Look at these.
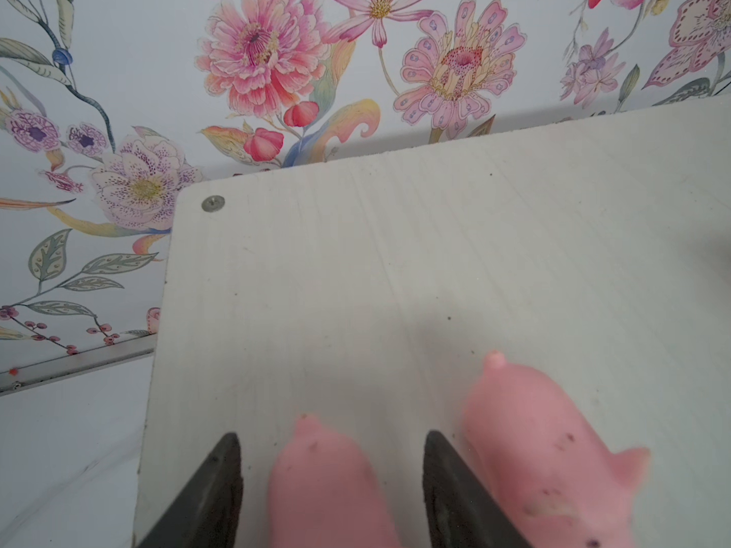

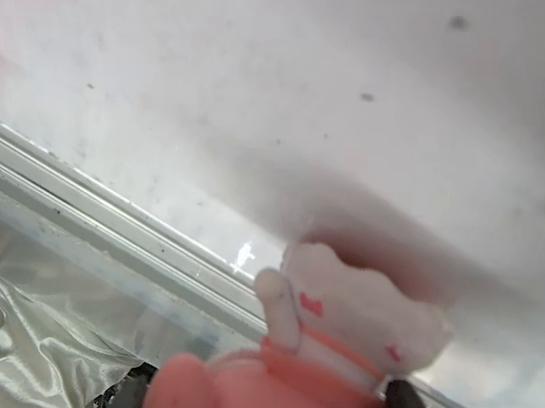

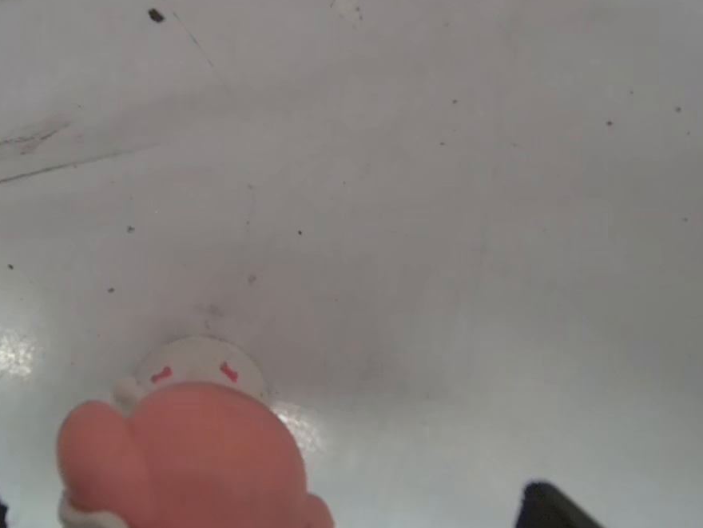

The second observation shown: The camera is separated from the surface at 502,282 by 3.3 in.
